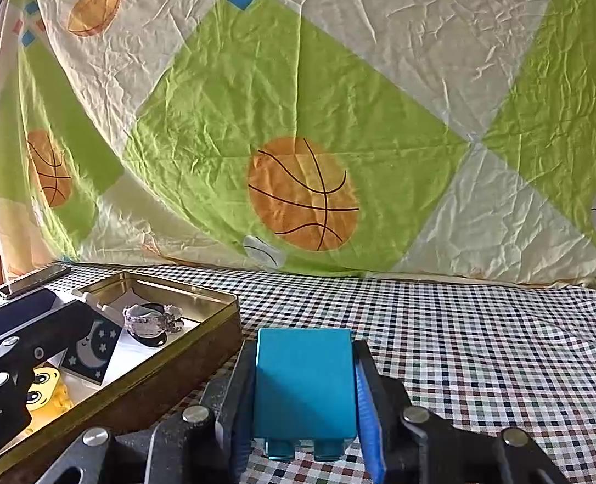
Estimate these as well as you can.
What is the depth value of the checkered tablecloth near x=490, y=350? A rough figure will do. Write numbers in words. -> Thirty centimetres
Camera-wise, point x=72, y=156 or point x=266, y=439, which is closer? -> Point x=266, y=439
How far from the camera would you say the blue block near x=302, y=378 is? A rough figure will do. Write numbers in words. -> Ten centimetres
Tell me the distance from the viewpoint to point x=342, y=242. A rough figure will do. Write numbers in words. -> Forty-seven centimetres
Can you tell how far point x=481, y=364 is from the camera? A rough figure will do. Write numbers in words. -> Twenty-seven centimetres
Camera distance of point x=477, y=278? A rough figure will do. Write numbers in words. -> Forty-five centimetres
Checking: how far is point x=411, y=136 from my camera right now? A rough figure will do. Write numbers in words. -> Forty-one centimetres
